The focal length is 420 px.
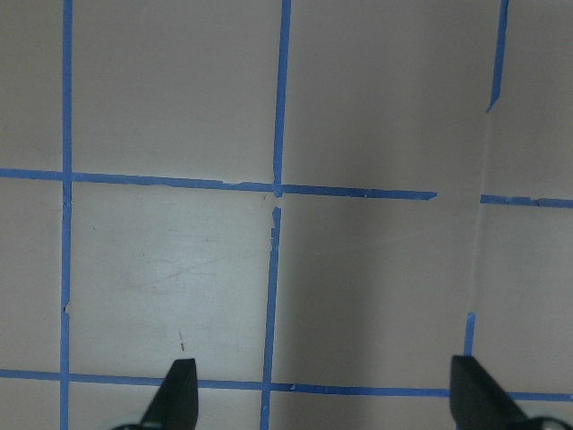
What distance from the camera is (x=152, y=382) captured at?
0.497 meters

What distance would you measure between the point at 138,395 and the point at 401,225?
1.225 feet

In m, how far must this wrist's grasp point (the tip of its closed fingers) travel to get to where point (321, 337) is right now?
0.347

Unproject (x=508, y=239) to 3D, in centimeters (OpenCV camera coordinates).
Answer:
(25.9, 2.7, 48.8)

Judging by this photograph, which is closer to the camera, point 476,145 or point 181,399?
point 181,399

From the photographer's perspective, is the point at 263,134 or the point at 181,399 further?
the point at 263,134

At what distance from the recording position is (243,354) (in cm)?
49.6

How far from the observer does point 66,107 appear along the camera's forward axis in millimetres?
464

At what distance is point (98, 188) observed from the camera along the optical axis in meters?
0.473

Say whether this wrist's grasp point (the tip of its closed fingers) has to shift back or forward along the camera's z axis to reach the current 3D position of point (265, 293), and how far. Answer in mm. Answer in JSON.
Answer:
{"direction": "forward", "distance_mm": 329}

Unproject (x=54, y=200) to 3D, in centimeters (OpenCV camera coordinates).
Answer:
(-26.8, -1.9, 47.3)

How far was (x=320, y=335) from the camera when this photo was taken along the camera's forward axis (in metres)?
0.495

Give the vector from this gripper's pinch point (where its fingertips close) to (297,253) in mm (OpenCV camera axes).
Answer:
(-2, -14, 325)

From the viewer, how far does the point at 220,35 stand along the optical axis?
46.0 centimetres

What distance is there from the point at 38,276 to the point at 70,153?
14.8 centimetres

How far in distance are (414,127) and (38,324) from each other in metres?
0.494

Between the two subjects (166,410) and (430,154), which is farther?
(430,154)

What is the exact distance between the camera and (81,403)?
1.633 ft

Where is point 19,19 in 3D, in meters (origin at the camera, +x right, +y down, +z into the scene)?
(-0.296, -0.217, 0.453)

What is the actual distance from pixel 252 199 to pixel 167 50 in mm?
189

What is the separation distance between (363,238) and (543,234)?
21.2cm

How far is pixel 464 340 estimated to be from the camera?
500 mm

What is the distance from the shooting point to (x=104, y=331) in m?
0.489

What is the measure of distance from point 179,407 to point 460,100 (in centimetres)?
45.6

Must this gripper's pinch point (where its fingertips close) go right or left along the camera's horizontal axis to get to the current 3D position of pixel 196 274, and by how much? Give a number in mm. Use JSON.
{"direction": "left", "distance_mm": 120}
